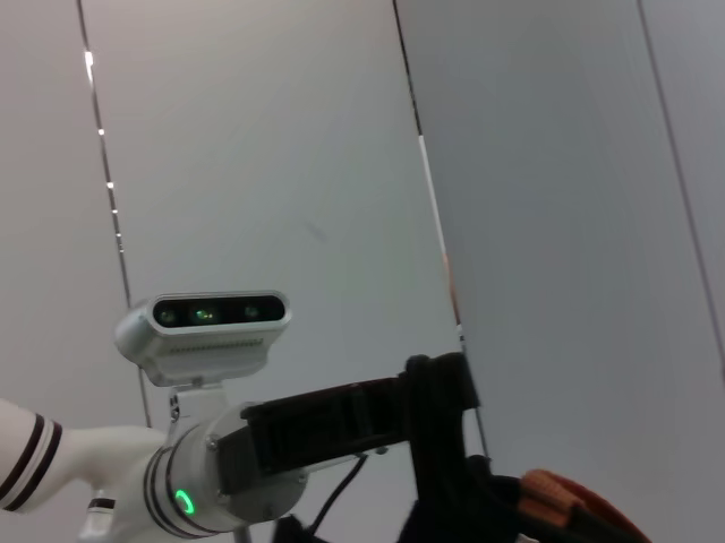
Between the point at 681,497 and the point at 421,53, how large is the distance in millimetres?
678

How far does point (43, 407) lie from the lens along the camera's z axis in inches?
31.37

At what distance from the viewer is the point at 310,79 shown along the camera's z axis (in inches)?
37.27

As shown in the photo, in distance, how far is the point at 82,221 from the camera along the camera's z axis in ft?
2.725

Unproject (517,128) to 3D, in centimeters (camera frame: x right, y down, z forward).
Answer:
(18.2, -17.9, 85.1)

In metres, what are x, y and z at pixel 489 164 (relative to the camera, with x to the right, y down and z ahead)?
(0.158, -0.144, 0.907)

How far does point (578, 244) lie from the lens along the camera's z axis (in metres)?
0.781

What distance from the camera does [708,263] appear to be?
63.3 centimetres

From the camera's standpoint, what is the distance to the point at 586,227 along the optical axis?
2.516ft

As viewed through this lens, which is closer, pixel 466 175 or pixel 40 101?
pixel 40 101

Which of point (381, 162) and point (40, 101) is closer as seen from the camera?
point (40, 101)

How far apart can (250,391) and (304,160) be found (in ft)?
1.039

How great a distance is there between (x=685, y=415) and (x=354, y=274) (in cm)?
44.3

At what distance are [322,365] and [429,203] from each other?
281 millimetres

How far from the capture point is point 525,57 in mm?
821

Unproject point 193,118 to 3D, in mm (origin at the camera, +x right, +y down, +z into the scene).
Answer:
(-228, -200, 887)

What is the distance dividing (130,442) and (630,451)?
0.536m

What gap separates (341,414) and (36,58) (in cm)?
71.6

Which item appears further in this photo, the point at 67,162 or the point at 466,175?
the point at 466,175

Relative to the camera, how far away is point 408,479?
933 millimetres

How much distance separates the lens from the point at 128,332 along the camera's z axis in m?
0.399
